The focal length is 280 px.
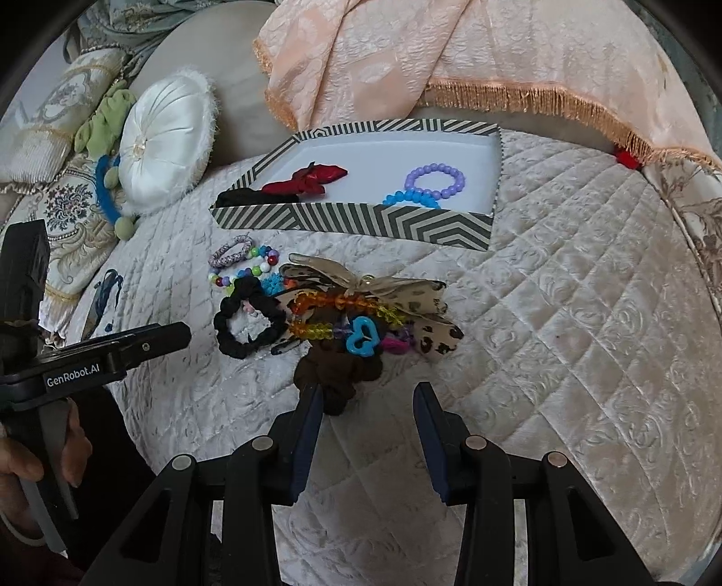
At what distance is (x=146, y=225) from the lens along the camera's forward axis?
489mm

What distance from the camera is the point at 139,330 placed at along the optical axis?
0.454 feet

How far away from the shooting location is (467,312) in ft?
0.574

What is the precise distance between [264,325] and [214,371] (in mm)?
56

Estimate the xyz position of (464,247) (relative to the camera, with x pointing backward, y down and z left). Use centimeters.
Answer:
(-20.8, -5.8, -8.0)

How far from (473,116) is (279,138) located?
419 millimetres

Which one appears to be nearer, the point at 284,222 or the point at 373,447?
the point at 373,447

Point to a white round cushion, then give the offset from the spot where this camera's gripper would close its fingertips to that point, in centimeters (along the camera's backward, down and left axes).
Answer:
(167, 140), offset (-26.9, -42.9, 42.9)

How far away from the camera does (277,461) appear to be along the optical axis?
0.073 metres

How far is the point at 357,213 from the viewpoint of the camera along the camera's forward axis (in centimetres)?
22.0

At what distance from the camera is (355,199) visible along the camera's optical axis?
0.279 metres

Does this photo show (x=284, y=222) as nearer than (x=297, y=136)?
Yes

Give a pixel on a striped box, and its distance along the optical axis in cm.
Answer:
(361, 221), 22.7 cm

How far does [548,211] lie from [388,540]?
29.4 cm

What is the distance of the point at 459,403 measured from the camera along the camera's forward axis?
0.465 ft

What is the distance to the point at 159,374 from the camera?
20.9 cm

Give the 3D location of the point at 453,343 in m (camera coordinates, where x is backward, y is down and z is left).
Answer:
(-0.151, 0.013, -0.050)

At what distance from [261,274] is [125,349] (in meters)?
0.152

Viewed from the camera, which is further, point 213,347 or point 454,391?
point 213,347
